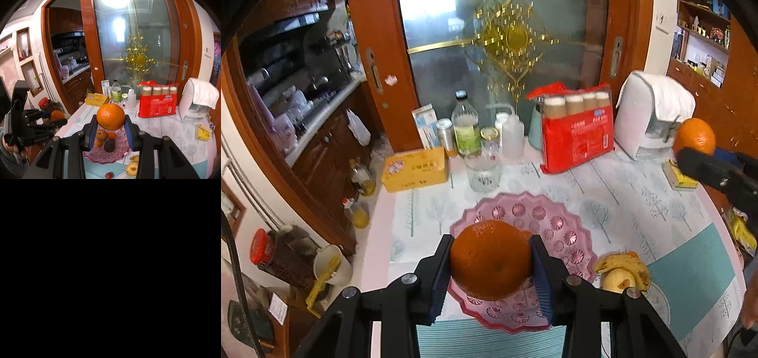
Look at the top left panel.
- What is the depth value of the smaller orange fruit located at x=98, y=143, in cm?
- 38.6 centimetres
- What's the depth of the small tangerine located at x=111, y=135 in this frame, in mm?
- 409 millimetres
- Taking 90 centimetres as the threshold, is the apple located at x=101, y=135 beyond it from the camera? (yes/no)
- no
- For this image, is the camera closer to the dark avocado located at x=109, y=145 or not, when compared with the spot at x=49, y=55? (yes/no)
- yes
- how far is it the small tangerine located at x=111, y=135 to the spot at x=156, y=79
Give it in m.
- 0.501 metres
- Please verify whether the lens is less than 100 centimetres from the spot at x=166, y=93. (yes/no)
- yes
